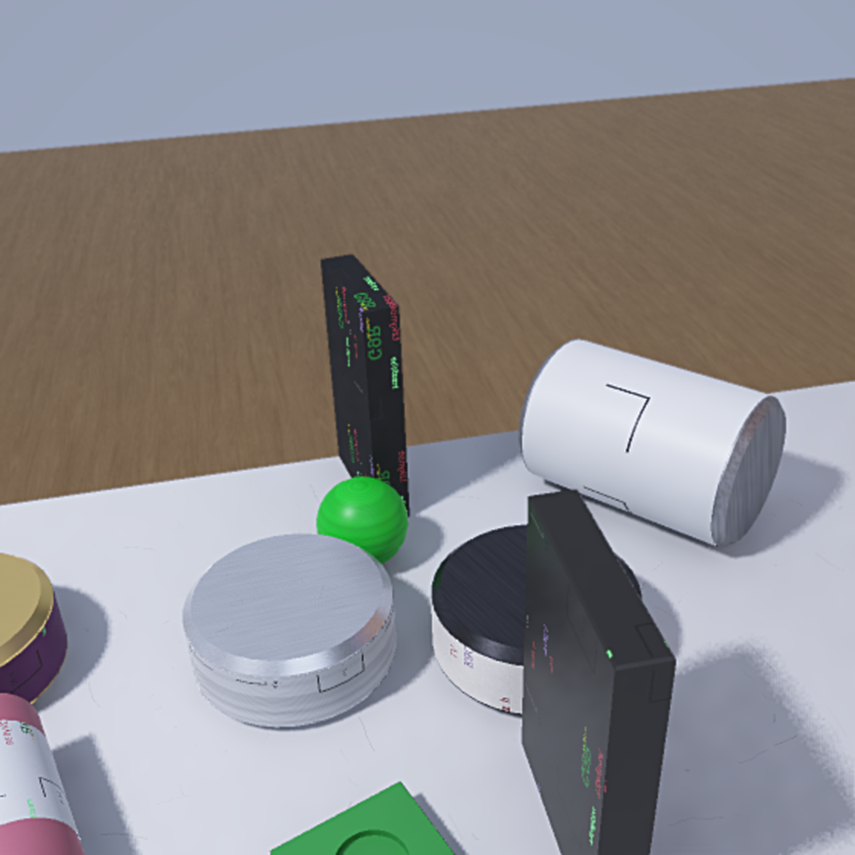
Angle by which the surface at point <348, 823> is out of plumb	90°
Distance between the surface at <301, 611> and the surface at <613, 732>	0.16 meters
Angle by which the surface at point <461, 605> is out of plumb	90°
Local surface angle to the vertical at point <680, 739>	90°
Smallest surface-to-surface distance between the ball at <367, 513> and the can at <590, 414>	0.07 meters
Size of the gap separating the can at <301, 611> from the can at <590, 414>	0.11 meters
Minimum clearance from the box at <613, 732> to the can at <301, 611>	0.06 meters
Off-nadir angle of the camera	59°
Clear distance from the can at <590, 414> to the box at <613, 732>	0.12 meters
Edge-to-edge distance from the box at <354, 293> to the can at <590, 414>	0.06 meters
